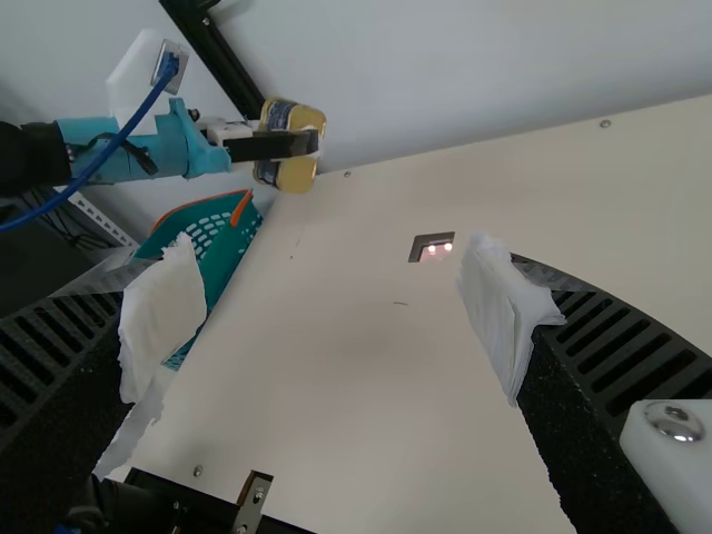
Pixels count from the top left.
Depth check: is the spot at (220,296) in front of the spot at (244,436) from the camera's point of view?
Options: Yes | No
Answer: No
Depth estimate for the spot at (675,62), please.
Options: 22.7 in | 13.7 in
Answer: 22.7 in
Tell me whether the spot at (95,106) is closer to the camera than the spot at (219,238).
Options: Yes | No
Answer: No
